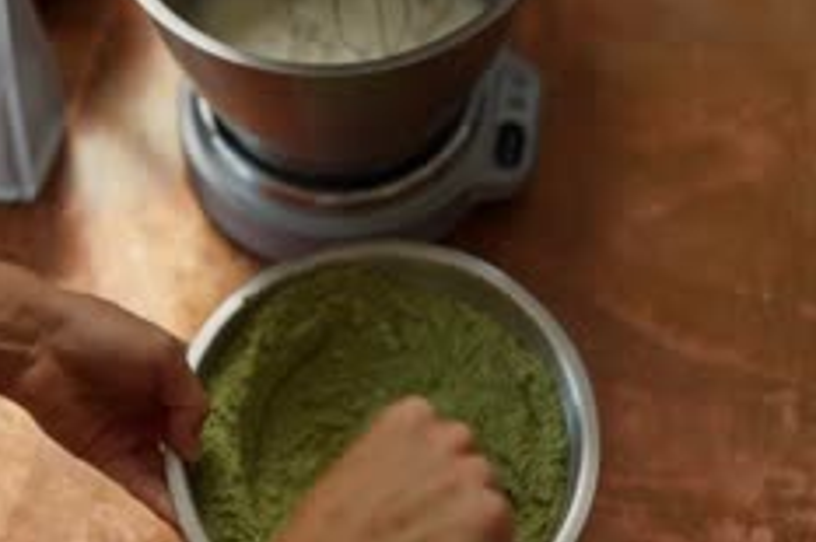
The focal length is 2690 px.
What's the camera's distance to the stand mixer base? Reply in plain English. Answer: The stand mixer base sits 1.68 m from the camera.
